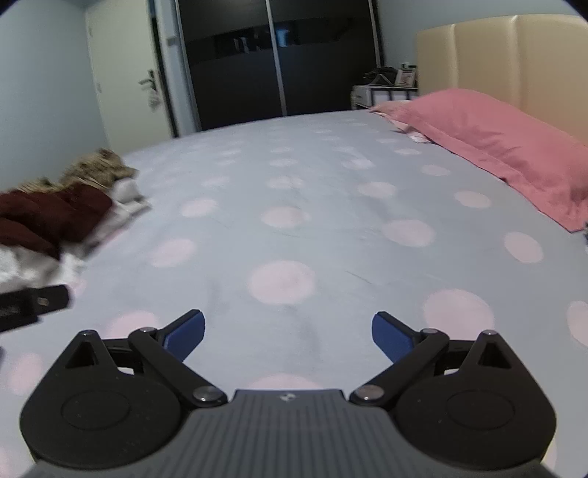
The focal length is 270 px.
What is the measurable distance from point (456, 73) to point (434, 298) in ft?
4.321

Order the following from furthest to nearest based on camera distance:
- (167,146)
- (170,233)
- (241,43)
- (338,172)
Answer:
(241,43)
(167,146)
(338,172)
(170,233)

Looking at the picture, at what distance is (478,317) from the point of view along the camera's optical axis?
209mm

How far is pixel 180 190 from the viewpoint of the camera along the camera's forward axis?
60.5cm

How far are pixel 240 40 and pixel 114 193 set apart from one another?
2.149m

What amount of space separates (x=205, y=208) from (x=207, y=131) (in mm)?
1117

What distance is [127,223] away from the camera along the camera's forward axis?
48.4 centimetres

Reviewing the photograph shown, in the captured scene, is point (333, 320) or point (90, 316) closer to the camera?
point (333, 320)

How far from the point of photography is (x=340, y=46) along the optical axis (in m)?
1.893

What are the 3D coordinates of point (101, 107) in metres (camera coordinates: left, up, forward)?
(1.860, 1.393, 1.992)

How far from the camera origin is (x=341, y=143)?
75.8cm

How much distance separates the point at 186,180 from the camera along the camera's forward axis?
66.4cm

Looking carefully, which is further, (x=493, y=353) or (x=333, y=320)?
(x=333, y=320)

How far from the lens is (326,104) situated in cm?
218.0

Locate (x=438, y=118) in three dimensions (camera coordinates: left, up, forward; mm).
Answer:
(-453, 395, 682)

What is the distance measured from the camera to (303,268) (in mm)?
309

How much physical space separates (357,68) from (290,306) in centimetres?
245.7

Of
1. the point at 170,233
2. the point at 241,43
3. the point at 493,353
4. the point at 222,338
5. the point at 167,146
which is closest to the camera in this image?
the point at 493,353

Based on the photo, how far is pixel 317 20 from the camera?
175.5 centimetres

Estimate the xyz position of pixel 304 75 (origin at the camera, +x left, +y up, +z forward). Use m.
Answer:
(-0.125, 1.494, 2.046)

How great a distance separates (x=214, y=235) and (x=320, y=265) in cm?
17.5

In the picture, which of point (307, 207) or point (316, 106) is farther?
point (316, 106)

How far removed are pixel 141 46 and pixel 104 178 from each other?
2.217 meters
